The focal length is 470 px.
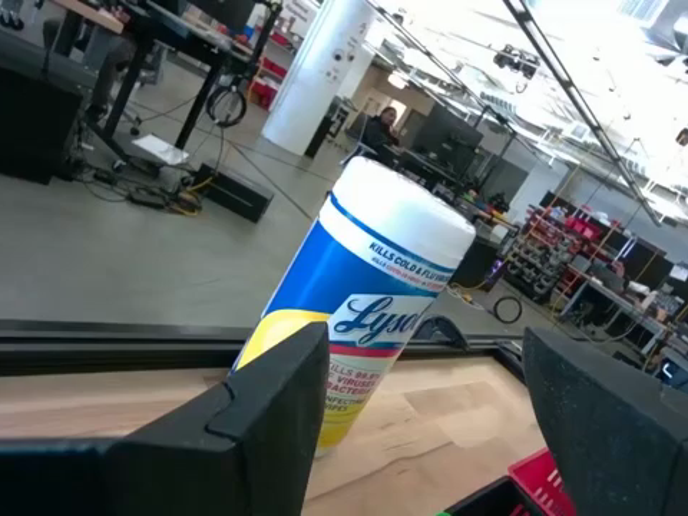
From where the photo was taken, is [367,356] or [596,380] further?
[367,356]

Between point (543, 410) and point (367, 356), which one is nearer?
point (543, 410)

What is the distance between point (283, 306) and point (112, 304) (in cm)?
146.1

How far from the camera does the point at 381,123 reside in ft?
15.025

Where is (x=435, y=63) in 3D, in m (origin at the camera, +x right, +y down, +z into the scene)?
(0.967, -2.056, 4.853)

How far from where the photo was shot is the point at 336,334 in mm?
297

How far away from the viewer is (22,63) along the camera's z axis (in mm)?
1880

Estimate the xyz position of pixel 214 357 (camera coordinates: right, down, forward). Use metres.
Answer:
(-0.105, 0.081, 0.387)

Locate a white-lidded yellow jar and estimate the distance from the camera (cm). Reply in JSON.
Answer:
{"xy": [369, 307], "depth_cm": 29.4}

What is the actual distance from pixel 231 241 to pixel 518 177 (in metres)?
3.430

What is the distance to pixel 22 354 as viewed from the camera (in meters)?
0.301

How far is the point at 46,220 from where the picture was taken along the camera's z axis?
72.95 inches

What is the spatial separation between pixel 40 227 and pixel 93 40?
102.9 centimetres

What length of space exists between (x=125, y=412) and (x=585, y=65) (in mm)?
4812

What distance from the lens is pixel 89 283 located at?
1.640 meters

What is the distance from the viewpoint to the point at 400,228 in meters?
0.280

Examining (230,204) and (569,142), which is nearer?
(230,204)

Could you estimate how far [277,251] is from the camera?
2.575m
